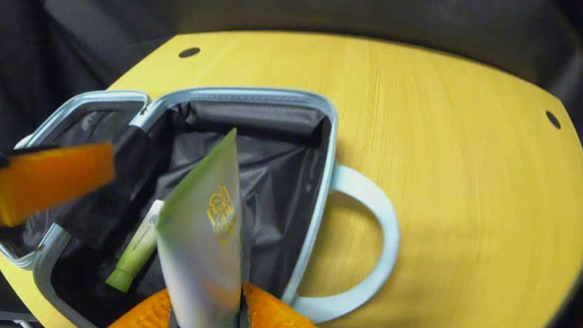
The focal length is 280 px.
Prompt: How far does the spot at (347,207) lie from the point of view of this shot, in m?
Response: 0.302

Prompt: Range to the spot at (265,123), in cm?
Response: 35.2

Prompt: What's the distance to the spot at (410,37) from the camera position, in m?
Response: 0.526

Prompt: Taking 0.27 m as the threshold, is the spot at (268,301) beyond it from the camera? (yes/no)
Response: No.

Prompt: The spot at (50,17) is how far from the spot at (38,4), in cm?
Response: 8.4

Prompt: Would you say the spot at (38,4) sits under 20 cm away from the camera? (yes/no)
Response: No.

